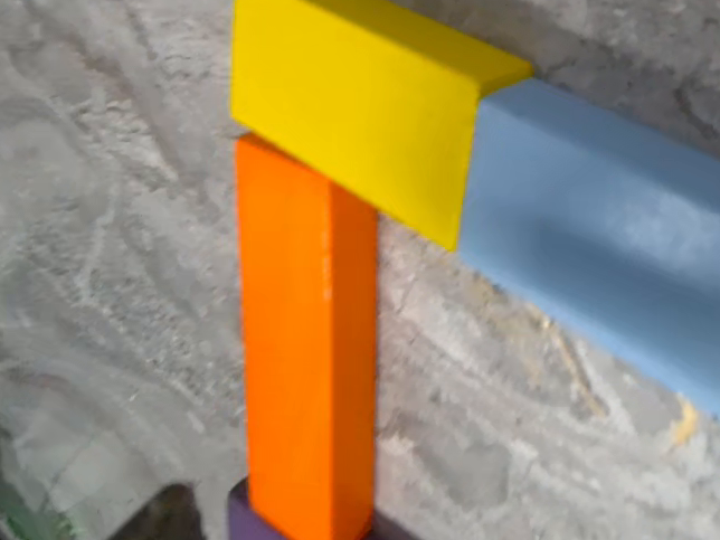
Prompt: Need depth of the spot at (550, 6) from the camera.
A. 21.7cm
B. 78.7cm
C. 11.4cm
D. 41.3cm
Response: C

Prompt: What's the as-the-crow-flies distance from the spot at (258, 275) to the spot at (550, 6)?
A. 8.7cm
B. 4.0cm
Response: A

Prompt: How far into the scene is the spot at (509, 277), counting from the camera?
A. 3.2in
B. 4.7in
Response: B

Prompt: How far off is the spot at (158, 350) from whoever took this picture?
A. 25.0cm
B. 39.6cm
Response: A

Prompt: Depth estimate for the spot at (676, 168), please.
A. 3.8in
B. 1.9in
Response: A

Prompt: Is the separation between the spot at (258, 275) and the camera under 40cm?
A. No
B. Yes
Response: B

